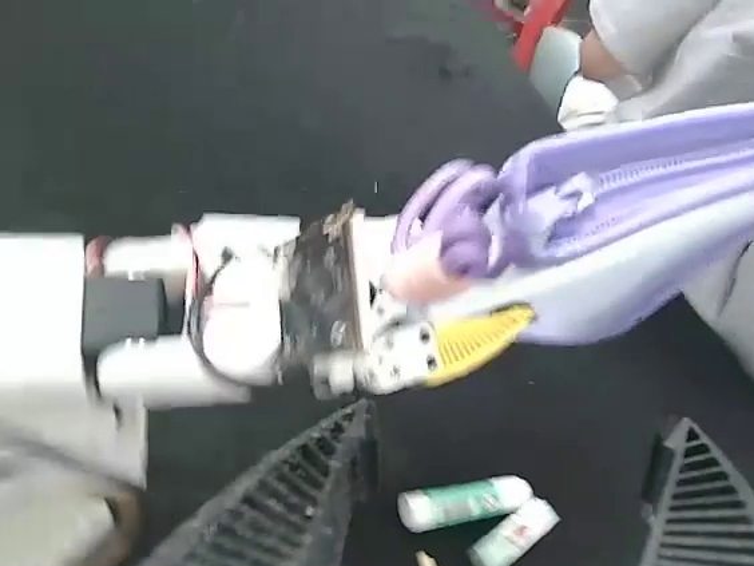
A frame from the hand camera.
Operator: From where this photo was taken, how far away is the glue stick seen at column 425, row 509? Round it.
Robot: Somewhere near 35 cm.
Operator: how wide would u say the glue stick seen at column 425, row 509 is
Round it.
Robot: Roughly 2 cm.
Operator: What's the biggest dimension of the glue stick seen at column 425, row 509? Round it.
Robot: Estimated 8 cm.
